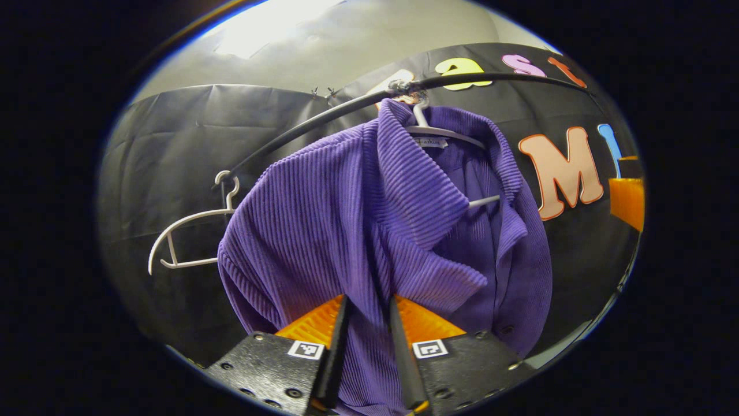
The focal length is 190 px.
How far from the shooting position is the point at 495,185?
16.0cm

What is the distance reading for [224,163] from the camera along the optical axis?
451 mm

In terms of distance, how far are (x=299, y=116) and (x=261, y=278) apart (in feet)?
2.97

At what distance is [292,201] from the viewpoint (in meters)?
0.10

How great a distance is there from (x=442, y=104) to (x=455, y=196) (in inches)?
25.14

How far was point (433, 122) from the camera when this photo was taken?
0.540ft

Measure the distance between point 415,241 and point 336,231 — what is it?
0.159ft

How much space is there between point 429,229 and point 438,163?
0.10m

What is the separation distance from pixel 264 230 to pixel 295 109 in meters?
0.91

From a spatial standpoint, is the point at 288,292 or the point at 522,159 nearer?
the point at 288,292

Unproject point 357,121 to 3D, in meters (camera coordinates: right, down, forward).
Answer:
(-0.056, -0.489, 0.796)

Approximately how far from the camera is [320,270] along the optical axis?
116 mm

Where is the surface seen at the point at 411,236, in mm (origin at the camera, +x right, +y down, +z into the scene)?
(25, 17, 106)

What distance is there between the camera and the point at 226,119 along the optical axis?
18.09 inches

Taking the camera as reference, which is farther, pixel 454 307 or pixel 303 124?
pixel 303 124

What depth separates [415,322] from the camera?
0.08 meters

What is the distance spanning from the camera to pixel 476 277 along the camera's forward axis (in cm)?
9.9

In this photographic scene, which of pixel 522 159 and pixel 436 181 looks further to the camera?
pixel 522 159

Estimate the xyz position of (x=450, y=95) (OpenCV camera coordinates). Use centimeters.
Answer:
(29.4, -47.6, 49.6)

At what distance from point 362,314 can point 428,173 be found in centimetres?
11.1

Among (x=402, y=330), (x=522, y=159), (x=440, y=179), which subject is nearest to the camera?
(x=402, y=330)

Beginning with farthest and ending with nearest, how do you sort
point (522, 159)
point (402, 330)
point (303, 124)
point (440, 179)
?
point (522, 159), point (303, 124), point (440, 179), point (402, 330)

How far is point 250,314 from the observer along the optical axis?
0.335 ft
